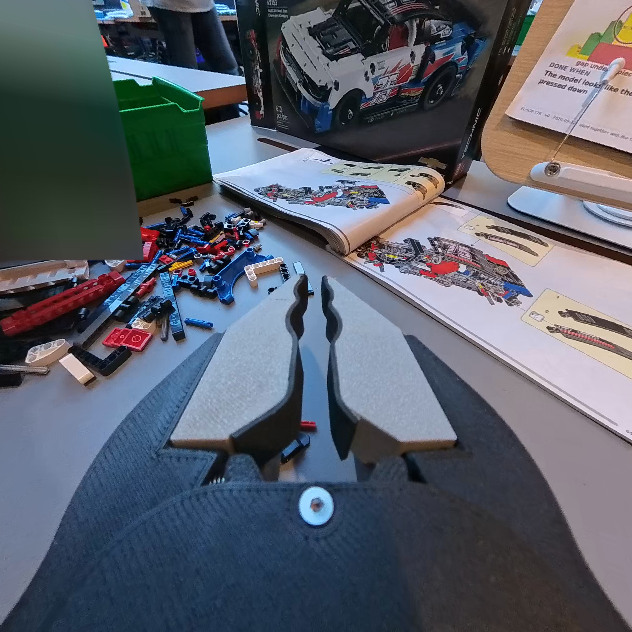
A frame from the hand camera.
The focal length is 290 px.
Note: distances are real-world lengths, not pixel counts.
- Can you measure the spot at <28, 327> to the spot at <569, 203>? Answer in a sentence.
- The distance of the spot at <28, 327> from the spot at <569, 203> is about 59.0cm.
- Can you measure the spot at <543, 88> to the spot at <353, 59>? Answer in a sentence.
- The distance of the spot at <543, 88> from the spot at <353, 59> is about 26.6cm.
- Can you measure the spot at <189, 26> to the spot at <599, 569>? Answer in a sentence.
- The distance of the spot at <189, 26> from the spot at <599, 569> is about 251.9cm.
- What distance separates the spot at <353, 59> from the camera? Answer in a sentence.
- Seen from the camera, the spot at <353, 59> lies at a depth of 41.1cm.
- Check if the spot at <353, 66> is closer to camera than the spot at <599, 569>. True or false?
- False.
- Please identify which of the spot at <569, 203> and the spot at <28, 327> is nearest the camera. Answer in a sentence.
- In the depth comparison of the spot at <569, 203> and the spot at <28, 327>, the closer one is the spot at <28, 327>.
